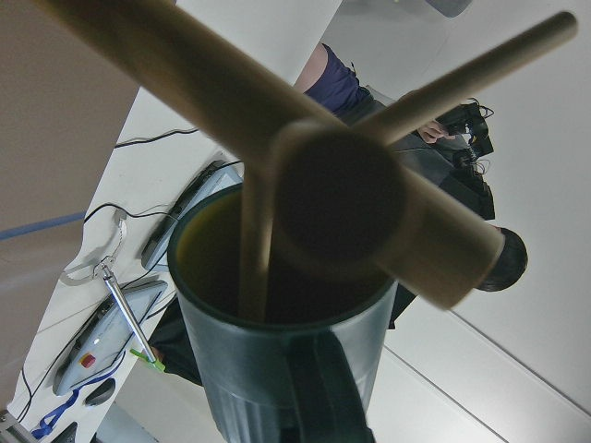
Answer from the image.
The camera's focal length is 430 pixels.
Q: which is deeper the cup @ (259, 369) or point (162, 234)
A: Point (162, 234) sits farther back.
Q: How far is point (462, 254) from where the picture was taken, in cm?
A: I'd estimate 13.0 centimeters.
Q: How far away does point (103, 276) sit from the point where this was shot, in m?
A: About 0.825 meters.
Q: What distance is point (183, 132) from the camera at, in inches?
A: Roughly 30.5 inches from the viewpoint.
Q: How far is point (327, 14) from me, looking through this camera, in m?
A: It's 0.954 meters away.
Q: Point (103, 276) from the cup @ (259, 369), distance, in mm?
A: I'd say 783 millimeters.
